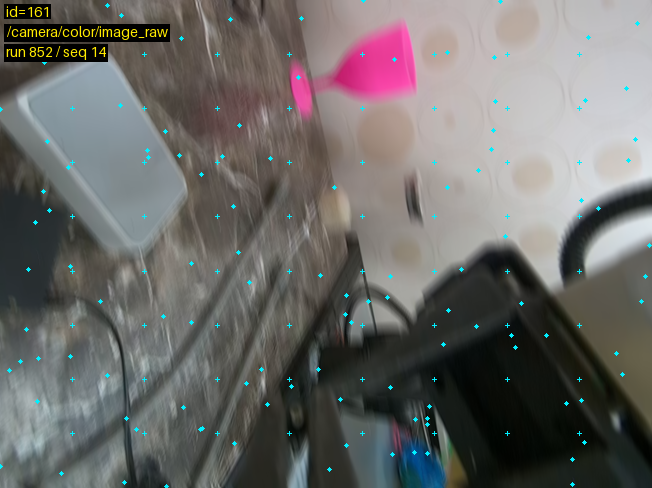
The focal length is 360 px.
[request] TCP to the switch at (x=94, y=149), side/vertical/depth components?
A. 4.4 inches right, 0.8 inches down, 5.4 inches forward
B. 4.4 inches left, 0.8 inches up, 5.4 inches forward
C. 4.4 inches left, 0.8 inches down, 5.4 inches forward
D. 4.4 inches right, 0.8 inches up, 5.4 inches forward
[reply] B. 4.4 inches left, 0.8 inches up, 5.4 inches forward
